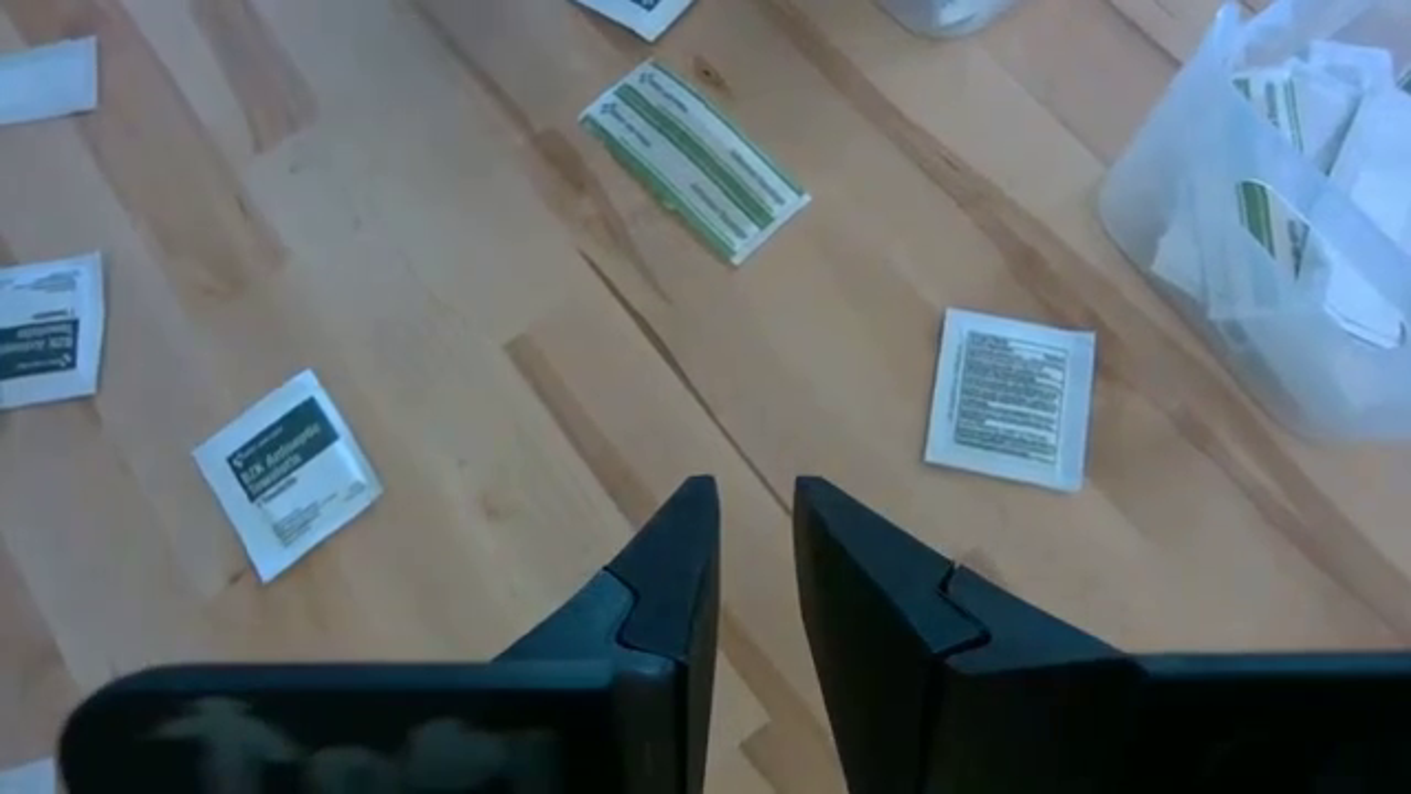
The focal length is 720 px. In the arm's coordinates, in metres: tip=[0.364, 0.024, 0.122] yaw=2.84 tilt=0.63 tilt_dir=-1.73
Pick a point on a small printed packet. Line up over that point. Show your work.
Small printed packet: pixel (287, 470)
Spot straight below the gripper: (773, 552)
Error right in the image: about -0.168 m
Error up in the image: about 0.027 m
Image right, in the arm's axes = (cos(yaw), sin(yaw)) = (cos(2.84), sin(2.84)) = (-0.955, 0.297)
Image up, in the arm's axes = (-sin(yaw), cos(yaw)) = (-0.297, -0.955)
Move = error right * image right + error up * image up = -0.168 * (-0.955, 0.297) + 0.027 * (-0.297, -0.955) = (0.152, -0.076) m
New position = tip + move = (0.364, 0.024) + (0.152, -0.076) = (0.516, -0.052) m
Length of the move = sqrt(0.152^2 + (-0.076)^2) = 0.170 m
Lined up before moving (within 0.02 m)? 0.170 >= 0.02, so no
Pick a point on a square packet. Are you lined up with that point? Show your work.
Square packet: pixel (1010, 400)
Spot straight below the gripper: (773, 552)
Error right in the image: about 0.081 m
Error up in the image: about 0.050 m
Image right, in the arm's axes = (cos(yaw), sin(yaw)) = (cos(2.84), sin(2.84)) = (-0.955, 0.297)
Image up, in the arm's axes = (-sin(yaw), cos(yaw)) = (-0.297, -0.955)
Move = error right * image right + error up * image up = 0.081 * (-0.955, 0.297) + 0.050 * (-0.297, -0.955) = (-0.092, -0.024) m
New position = tip + move = (0.364, 0.024) + (-0.092, -0.024) = (0.272, 0.000) m
Length of the move = sqrt((-0.092)^2 + (-0.024)^2) = 0.095 m
Lined up (within 0.02 m)? 0.095 >= 0.02, so no
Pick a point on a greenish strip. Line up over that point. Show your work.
Greenish strip: pixel (684, 140)
Spot straight below the gripper: (773, 552)
Error right in the image: about -0.031 m
Error up in the image: about 0.153 m
Image right, in the arm's axes = (cos(yaw), sin(yaw)) = (cos(2.84), sin(2.84)) = (-0.955, 0.297)
Image up, in the arm's axes = (-sin(yaw), cos(yaw)) = (-0.297, -0.955)
Move = error right * image right + error up * image up = -0.031 * (-0.955, 0.297) + 0.153 * (-0.297, -0.955) = (-0.016, -0.155) m
New position = tip + move = (0.364, 0.024) + (-0.016, -0.155) = (0.348, -0.131) m
Length of the move = sqrt((-0.016)^2 + (-0.155)^2) = 0.156 m
Lined up before moving (within 0.02 m)? 0.156 >= 0.02, so no
